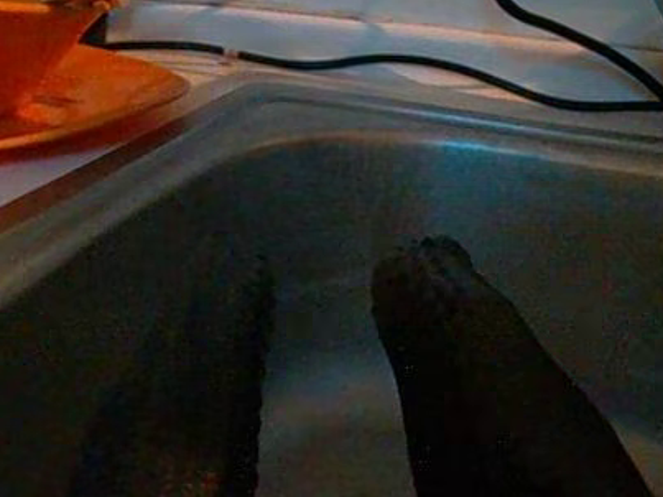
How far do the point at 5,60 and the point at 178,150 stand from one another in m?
0.083

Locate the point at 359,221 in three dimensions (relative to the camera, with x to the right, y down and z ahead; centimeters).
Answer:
(1.4, -1.5, 35.9)

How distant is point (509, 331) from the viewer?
0.078 metres

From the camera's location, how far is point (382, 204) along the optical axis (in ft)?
1.179

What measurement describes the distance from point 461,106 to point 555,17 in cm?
8.5

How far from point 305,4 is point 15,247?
30.8 centimetres

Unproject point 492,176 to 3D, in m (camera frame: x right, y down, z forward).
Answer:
(0.084, -0.038, 0.351)

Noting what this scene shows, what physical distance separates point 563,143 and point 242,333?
308 mm

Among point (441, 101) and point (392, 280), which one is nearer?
point (392, 280)

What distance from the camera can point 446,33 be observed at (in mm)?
424

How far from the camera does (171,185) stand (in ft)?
0.892

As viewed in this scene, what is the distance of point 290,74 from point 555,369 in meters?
0.378

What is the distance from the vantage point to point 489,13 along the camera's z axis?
1.368 feet

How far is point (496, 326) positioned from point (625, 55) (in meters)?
0.378

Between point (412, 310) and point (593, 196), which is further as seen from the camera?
point (593, 196)

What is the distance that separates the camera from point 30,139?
25.2cm

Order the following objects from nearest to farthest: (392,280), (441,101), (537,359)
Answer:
(537,359)
(392,280)
(441,101)

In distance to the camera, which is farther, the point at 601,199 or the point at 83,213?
the point at 601,199

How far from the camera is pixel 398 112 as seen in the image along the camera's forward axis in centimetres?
36.9

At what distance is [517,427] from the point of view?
2.61 inches

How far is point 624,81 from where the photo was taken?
395 mm

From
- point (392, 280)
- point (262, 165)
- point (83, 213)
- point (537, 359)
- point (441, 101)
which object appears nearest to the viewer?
point (537, 359)

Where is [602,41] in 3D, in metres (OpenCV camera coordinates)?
(0.165, -0.127, 0.404)
